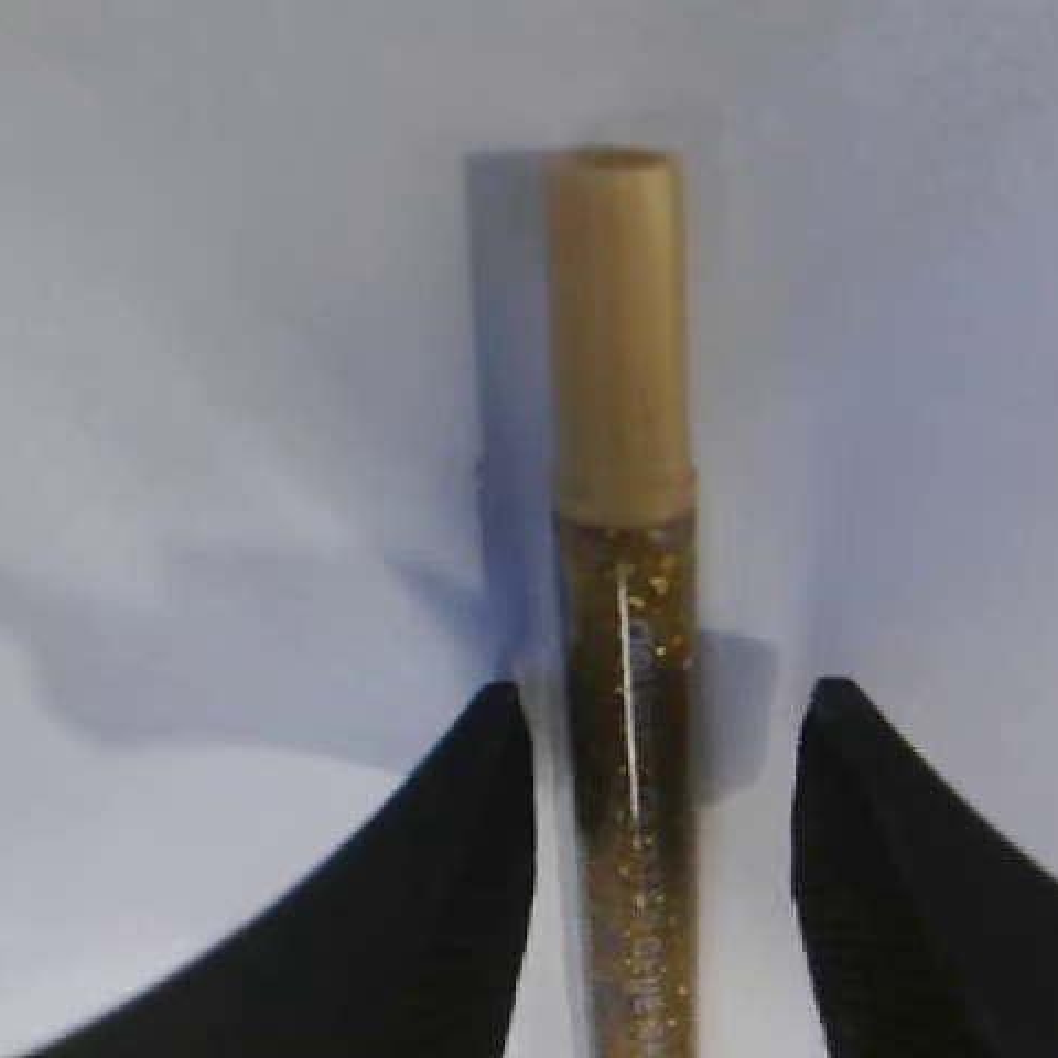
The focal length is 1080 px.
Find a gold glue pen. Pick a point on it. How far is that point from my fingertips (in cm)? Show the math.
Where the fingertips would meet: pixel (660, 714), depth ≈ 12.1 cm
Gold glue pen: pixel (613, 197), depth ≈ 8.9 cm
Forward = object depth − fingertip depth = 8.9 − 12.1 = -3.2 cm
Right of the fingertips ≈ -0.4 cm
Down from the fingertips ≈ -4.9 cm
Distance = √(forward² + right² + down²) = √((-3.2)² + (-0.4)² + (-4.9)²) = 5.9 cm
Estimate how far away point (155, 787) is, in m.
0.122
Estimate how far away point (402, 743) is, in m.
0.124
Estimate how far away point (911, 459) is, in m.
0.115
